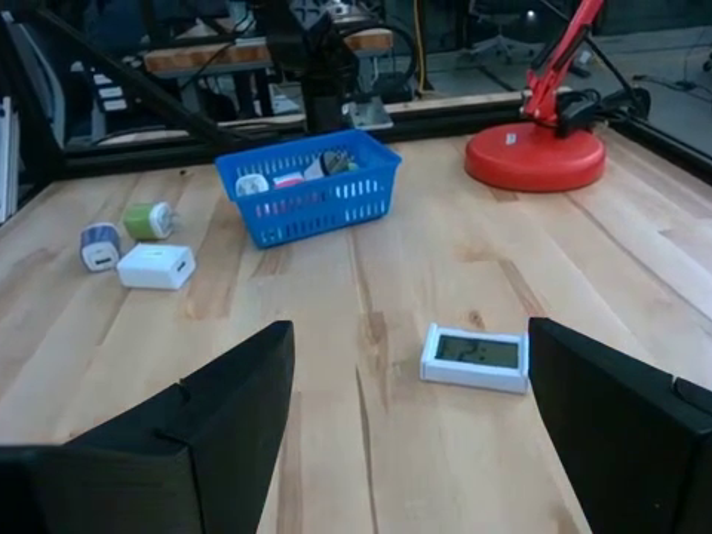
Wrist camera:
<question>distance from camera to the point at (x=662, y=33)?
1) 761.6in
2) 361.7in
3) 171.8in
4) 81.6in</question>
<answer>3</answer>
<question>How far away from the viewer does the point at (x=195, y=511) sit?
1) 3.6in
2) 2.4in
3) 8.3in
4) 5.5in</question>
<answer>2</answer>
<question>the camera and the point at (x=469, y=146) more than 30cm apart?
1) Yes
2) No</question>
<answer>1</answer>
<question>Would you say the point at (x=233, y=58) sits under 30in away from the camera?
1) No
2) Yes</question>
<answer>1</answer>
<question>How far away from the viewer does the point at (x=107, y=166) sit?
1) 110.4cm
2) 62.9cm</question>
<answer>2</answer>
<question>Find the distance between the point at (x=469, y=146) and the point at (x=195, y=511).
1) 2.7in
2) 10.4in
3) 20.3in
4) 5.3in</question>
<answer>3</answer>
